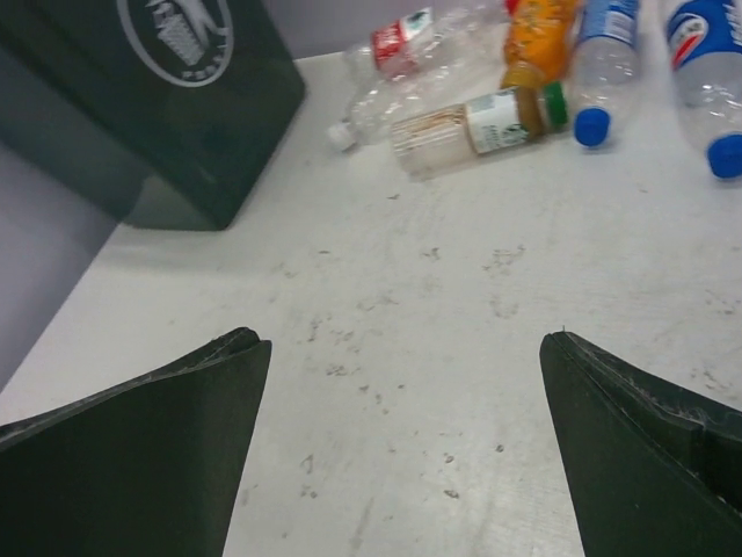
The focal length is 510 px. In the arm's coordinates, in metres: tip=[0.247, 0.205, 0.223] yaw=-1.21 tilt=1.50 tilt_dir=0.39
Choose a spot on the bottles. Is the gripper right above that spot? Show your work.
Bottles: pixel (482, 122)
Going straight down, the gripper lands at: (544, 494)
Gap right in the image ≈ 0.001 m
Gap up in the image ≈ 0.316 m
Image right, in the arm's axes = (cos(yaw), sin(yaw)) = (cos(-1.21), sin(-1.21)) = (0.353, -0.936)
Image up, in the arm's axes = (-sin(yaw), cos(yaw)) = (0.936, 0.353)
Move = gap right * image right + gap up * image up = 0.001 * (0.353, -0.936) + 0.316 * (0.936, 0.353) = (0.296, 0.111) m
Target = tip + move = (0.247, 0.205) + (0.296, 0.111) = (0.543, 0.316) m
Length of the move = sqrt(0.296^2 + 0.111^2) = 0.316 m
Lined up (within 0.02 m)? 0.316 >= 0.02, so no
